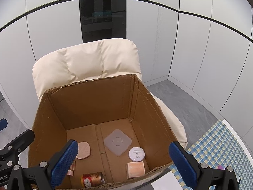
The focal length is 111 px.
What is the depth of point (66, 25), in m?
0.510
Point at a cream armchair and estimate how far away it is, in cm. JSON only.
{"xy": [94, 59], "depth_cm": 45.7}
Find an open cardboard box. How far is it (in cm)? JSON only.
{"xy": [94, 107], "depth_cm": 39.0}
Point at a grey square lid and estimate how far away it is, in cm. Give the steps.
Position in the image: (117, 142)
Edge pixels: (109, 134), (126, 150)
Span in the image = √((126 - 109)² + (150 - 134)²) = 23 px
Actual span ≈ 8.4 cm
Distance from the camera = focal length × actual span / span in the image = 111 × 8.4 / 23 = 40.5 cm
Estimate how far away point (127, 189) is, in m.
0.313
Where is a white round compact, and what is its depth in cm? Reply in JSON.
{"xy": [136, 153], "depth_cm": 36.3}
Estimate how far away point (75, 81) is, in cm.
47.4
